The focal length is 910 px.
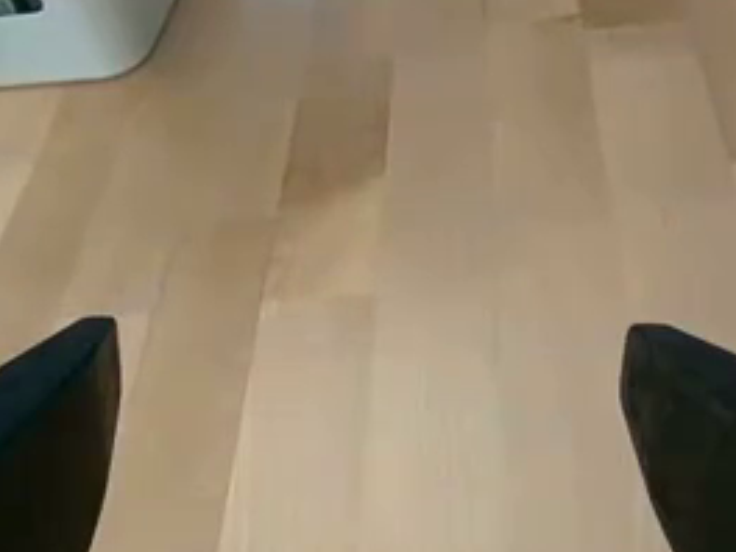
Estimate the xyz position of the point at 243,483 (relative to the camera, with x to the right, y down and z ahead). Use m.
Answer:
(-0.045, 0.073, 0.321)

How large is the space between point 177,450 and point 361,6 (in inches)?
10.84

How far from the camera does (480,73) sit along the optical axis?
17.36 inches

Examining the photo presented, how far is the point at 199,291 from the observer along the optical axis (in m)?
0.383

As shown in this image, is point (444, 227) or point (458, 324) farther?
point (444, 227)

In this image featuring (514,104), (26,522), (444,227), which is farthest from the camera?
(514,104)

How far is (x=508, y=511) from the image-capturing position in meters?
0.300

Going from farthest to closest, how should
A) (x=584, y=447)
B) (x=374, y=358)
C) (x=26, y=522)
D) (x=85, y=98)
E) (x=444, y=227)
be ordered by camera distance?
(x=85, y=98) → (x=444, y=227) → (x=374, y=358) → (x=584, y=447) → (x=26, y=522)

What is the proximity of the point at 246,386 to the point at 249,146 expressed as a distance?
0.138 metres

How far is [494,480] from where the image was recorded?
1.009 feet

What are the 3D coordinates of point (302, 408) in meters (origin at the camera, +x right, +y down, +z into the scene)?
(-0.025, 0.048, 0.338)

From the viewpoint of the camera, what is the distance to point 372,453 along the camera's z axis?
0.321 meters

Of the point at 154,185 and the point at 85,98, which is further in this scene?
the point at 85,98

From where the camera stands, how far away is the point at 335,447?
1.066 ft

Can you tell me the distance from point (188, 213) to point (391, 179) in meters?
0.096

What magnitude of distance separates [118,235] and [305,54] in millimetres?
145

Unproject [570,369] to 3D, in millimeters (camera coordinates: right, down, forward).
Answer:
(69, 32, 329)

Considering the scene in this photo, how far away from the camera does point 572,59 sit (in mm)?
434

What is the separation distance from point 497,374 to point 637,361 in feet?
0.745

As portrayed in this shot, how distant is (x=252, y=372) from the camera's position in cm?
35.1

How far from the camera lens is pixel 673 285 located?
1.130 feet

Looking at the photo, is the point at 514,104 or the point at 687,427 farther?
the point at 514,104
